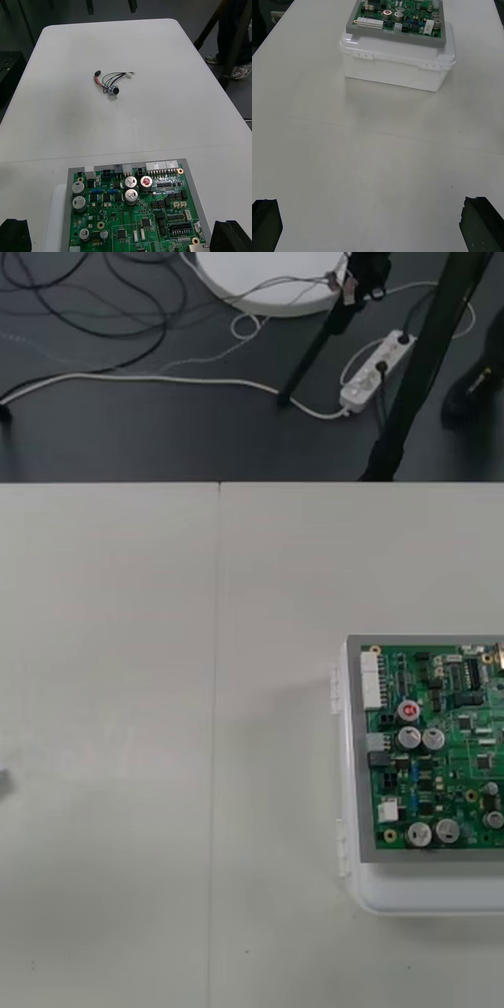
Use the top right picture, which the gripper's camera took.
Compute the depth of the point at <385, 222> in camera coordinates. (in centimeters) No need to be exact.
36 centimeters
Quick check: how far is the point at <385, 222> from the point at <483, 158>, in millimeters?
242 millimeters
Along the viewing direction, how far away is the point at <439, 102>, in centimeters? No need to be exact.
50 centimeters
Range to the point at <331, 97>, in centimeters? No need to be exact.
48 centimeters
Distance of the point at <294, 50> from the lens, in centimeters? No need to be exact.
56 centimeters
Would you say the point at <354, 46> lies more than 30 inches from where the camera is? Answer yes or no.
no
